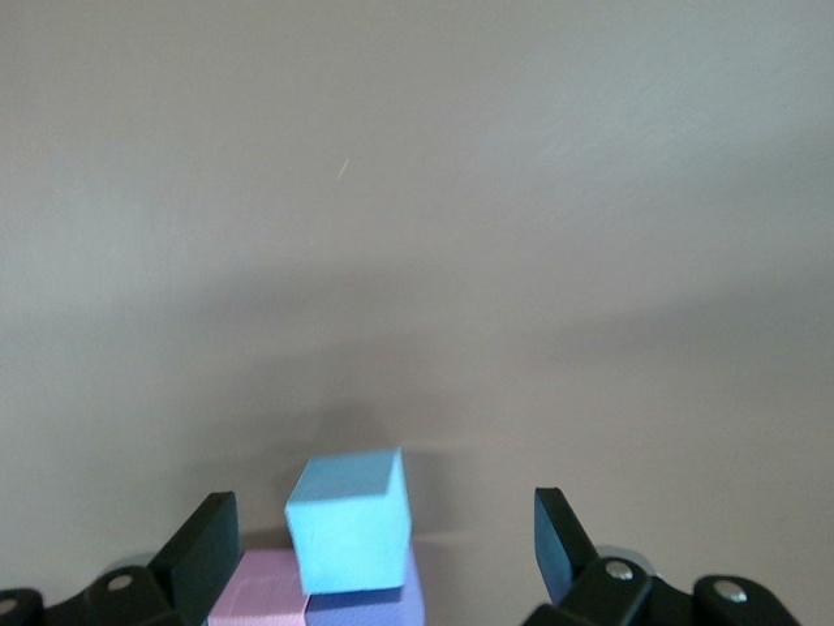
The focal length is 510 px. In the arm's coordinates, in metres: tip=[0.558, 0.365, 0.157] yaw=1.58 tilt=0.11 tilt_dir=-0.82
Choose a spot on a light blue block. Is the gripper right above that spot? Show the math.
Light blue block: at (348, 515)
Where the gripper would land: (421, 360)
Offset right in the picture ≈ -0.038 m
Offset up in the picture ≈ -0.073 m
Picture right, in the arm's axes = (cos(yaw), sin(yaw)) = (cos(1.58), sin(1.58)) = (-0.009, 1.000)
Picture up, in the arm's axes = (-sin(yaw), cos(yaw)) = (-1.000, -0.009)
Move = offset right * picture right + offset up * picture up = -0.038 * (-0.009, 1.000) + (-0.073) * (-1.000, -0.009) = (0.073, -0.037) m
Goal = tip + move = (0.558, 0.365) + (0.073, -0.037) = (0.631, 0.328) m
Length of the move = sqrt(0.073^2 + (-0.037)^2) = 0.082 m
Lined up (within 0.02 m)? 0.082 >= 0.02, so no
